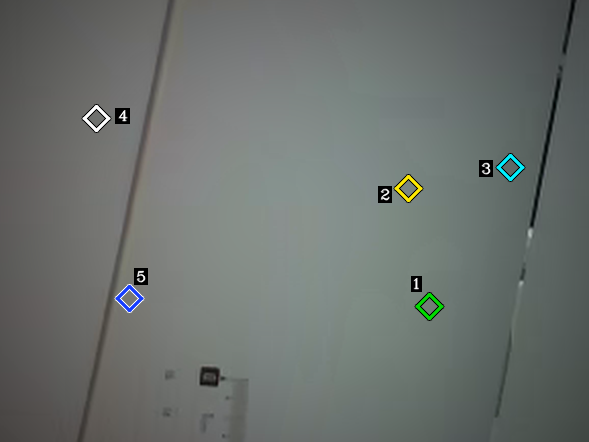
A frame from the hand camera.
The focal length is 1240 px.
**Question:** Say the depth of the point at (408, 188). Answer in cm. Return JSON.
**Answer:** {"answer_cm": 71.8}

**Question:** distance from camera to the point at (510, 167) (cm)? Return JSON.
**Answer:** {"answer_cm": 82.8}

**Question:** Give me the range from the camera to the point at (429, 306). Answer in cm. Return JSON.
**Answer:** {"answer_cm": 75.8}

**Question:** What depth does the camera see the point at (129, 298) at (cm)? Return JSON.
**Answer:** {"answer_cm": 53.7}

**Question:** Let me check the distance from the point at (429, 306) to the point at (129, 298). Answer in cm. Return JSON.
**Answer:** {"answer_cm": 27.0}

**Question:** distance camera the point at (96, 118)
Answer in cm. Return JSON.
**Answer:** {"answer_cm": 50.9}

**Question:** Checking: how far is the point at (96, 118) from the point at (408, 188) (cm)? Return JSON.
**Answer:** {"answer_cm": 25.6}

